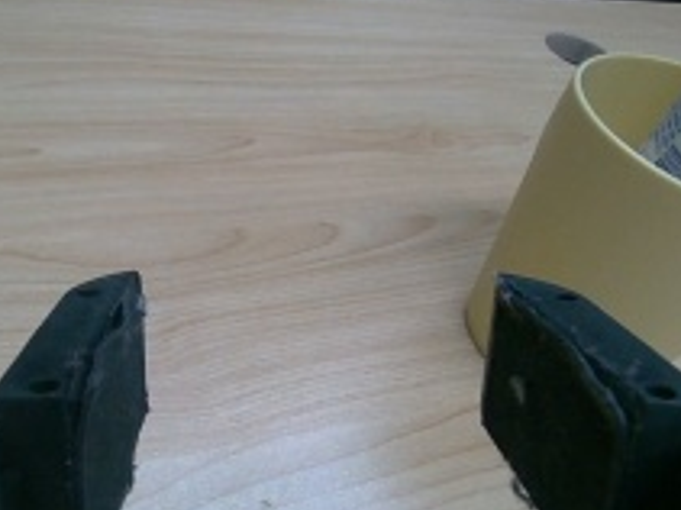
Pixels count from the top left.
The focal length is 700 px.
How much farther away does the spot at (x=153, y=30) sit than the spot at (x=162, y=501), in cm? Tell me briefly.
It's 18.3 cm deeper.
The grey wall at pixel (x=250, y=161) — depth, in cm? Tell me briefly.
This image doesn't seem to have a grey wall in it.
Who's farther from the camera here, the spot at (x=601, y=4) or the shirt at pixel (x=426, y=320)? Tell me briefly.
I don't see the shirt anywhere in the frame.
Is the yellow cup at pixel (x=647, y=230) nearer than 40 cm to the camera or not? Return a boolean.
true
